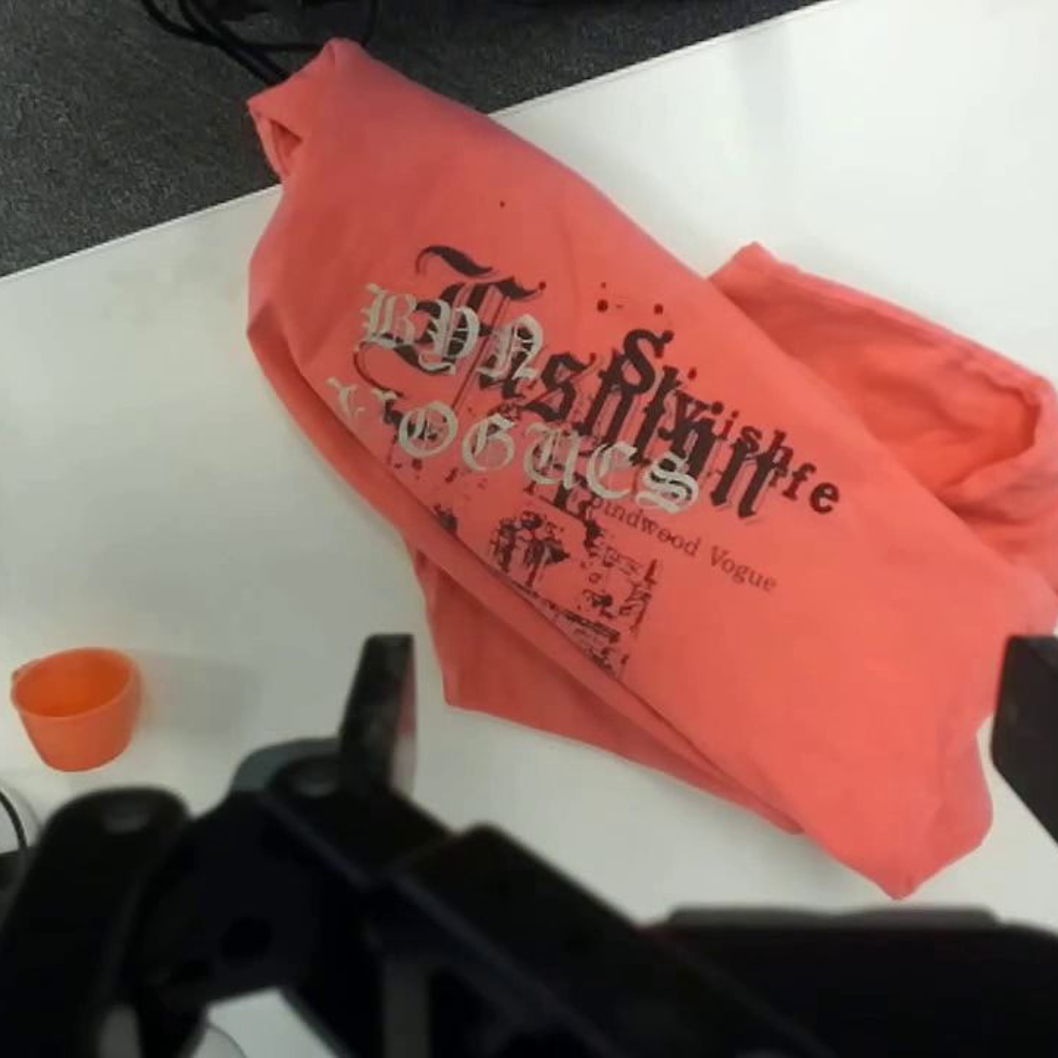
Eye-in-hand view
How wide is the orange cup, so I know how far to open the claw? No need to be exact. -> 0.06 meters
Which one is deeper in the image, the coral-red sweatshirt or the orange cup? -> the orange cup
